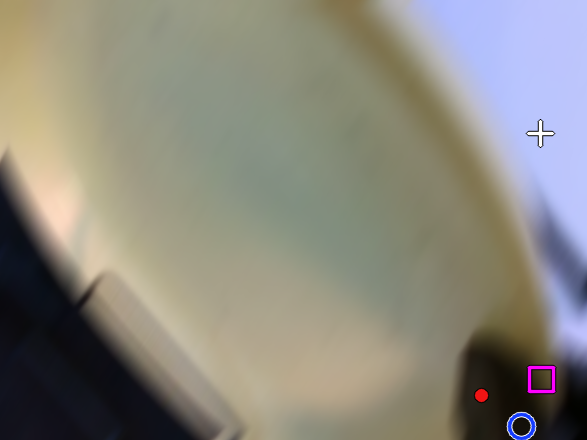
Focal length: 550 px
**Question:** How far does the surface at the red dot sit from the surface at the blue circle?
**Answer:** approx. 0.6 inches

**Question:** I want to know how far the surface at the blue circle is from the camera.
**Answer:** approx. 3.2 inches

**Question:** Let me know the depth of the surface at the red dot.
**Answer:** approx. 3.8 inches

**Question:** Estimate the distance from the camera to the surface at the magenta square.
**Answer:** approx. 3.9 inches

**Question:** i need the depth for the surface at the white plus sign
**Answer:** approx. 11.6 inches

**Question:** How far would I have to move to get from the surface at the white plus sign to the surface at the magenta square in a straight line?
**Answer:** approx. 8.9 inches

